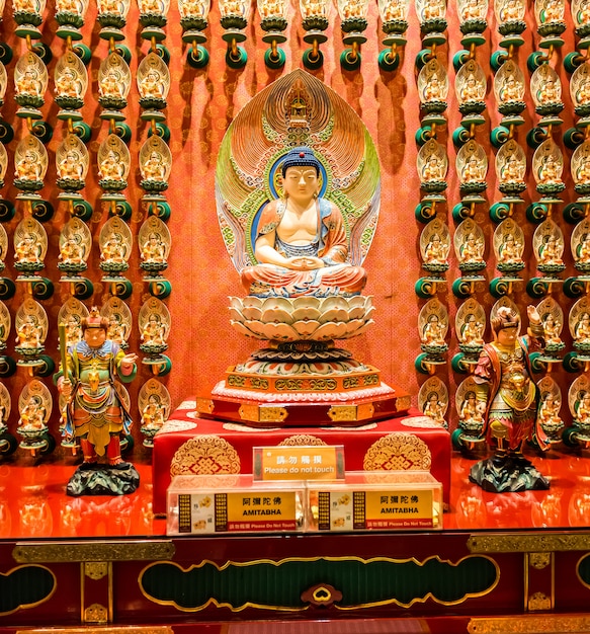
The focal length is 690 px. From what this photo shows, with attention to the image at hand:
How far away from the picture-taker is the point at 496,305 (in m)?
3.56

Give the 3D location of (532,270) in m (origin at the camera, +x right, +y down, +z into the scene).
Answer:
(1.29, -0.25, 3.74)

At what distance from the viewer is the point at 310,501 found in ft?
7.89

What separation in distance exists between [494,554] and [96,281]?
2.33 metres

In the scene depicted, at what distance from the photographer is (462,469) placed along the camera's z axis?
3275 mm

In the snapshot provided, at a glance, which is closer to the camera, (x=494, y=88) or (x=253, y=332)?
(x=253, y=332)

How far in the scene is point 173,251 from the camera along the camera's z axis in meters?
3.66

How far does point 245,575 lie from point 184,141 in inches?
88.4

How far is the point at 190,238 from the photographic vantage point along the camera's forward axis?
367 centimetres

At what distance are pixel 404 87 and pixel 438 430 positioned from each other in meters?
1.92

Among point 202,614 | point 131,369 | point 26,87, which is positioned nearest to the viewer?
point 202,614

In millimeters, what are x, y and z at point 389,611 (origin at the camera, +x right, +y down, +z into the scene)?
(330, 1031, 2424)

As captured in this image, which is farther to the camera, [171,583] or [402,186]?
[402,186]

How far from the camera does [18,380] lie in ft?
11.7

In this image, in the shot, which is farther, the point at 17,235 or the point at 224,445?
the point at 17,235

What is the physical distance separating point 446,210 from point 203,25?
5.16ft

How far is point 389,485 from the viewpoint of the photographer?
2.41 metres

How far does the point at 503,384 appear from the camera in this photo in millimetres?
2859

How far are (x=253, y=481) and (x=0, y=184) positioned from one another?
201 centimetres

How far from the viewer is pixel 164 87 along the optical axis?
348cm

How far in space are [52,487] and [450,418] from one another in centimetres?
203

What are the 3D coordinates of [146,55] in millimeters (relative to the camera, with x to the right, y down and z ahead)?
(-776, -1365, 3607)

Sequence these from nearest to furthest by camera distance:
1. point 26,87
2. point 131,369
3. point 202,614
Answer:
1. point 202,614
2. point 131,369
3. point 26,87
